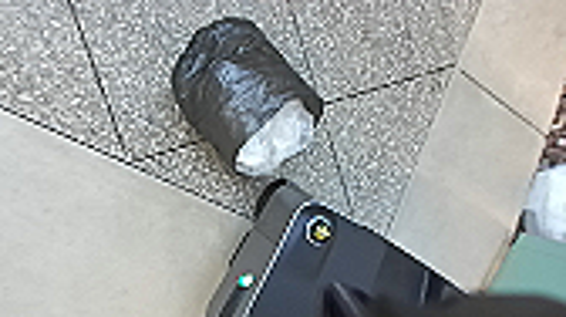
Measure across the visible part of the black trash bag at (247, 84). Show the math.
Actual size ≈ 27.6 cm
Edges: (196, 130), (282, 54)
Apparent size = √((282 − 196)² + (130 − 54)²) = 115 px
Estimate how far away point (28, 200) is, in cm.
66.5
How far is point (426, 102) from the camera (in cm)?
101.9
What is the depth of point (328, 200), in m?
0.893
